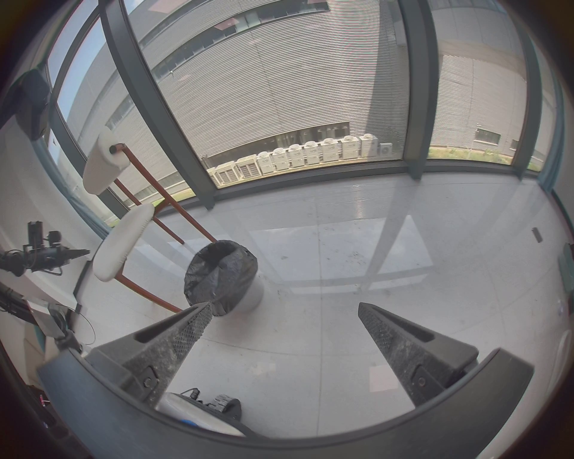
Query: Who's closer to the camera, the point at column 374, row 361 or the point at column 399, row 142?
[A] the point at column 374, row 361 [B] the point at column 399, row 142
Result: A
Query: Which is closer to the camera if you compare the point at column 384, row 213 and the point at column 353, row 320?
[A] the point at column 384, row 213 [B] the point at column 353, row 320
Result: B
Query: Along the viewing direction, how far away is the point at column 364, row 217?
[A] 134 millimeters [B] 728 millimeters [C] 414 millimeters [D] 235 millimeters
Result: B
Query: Say whether the point at column 336, row 191 is located less than 500 millimeters from the camera that shot this.
[A] Yes [B] No
Result: B
